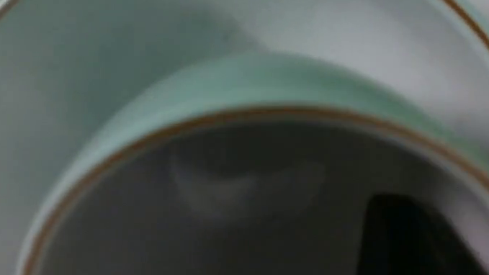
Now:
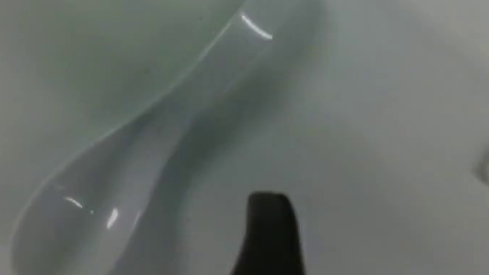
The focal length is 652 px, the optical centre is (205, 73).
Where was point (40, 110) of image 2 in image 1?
out of view
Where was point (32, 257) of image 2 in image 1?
out of view
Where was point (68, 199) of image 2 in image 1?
out of view
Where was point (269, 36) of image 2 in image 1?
out of view
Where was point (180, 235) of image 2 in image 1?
out of view
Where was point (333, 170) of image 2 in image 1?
out of view
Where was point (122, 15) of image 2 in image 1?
out of view
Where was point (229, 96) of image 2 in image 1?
out of view
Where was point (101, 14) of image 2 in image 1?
out of view
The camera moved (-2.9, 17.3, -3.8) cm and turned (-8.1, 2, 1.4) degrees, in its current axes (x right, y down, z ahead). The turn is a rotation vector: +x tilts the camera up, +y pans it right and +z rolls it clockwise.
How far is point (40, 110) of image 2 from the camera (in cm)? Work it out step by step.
In image 1: out of view, so can't triangulate
Depth ~ 25.4 cm
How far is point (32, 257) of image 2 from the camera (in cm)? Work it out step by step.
In image 1: out of view, so can't triangulate
Depth ~ 26.2 cm
